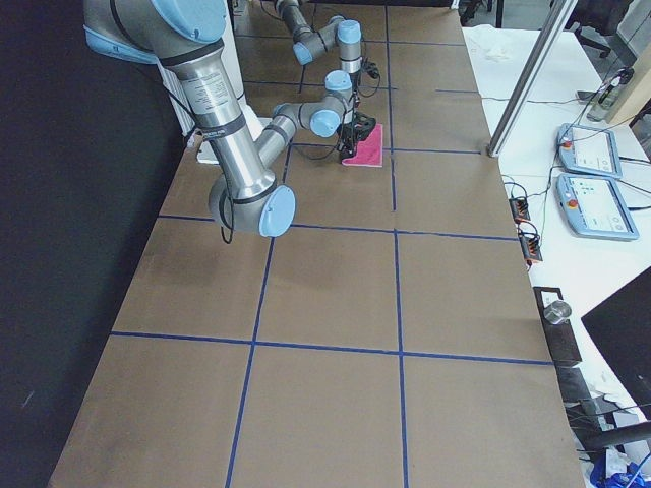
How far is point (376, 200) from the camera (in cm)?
131.8
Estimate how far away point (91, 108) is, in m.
0.99
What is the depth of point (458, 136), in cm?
151.6
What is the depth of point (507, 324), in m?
1.05
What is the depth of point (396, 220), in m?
1.27
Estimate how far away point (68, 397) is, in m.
1.04
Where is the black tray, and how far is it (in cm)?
(560, 338), 107.1 cm
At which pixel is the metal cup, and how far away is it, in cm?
(554, 313), 108.1 cm
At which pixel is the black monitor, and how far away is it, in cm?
(619, 326), 88.0 cm
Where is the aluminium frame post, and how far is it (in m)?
(558, 19), 1.018 m
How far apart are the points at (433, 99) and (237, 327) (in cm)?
128.2
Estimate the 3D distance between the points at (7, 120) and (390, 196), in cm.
104.4
